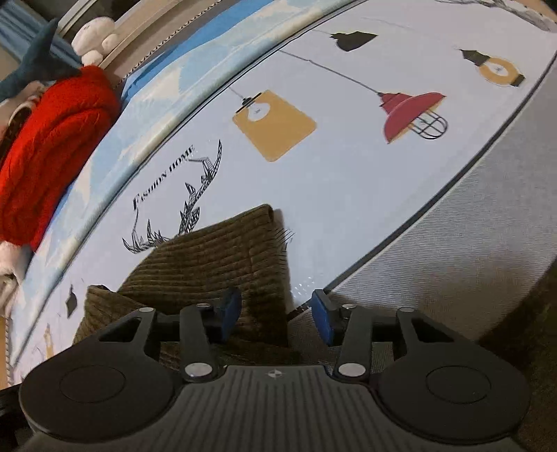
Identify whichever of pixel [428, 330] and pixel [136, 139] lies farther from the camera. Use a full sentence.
When pixel [428, 330] and pixel [136, 139] are compared by camera distance, the farther is pixel [136, 139].

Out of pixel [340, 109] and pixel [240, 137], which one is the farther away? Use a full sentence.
Seen from the camera, of pixel [340, 109] and pixel [240, 137] the further one is pixel [240, 137].

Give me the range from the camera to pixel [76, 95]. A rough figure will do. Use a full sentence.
Seen from the camera, pixel [76, 95] lies at a depth of 47 centimetres.

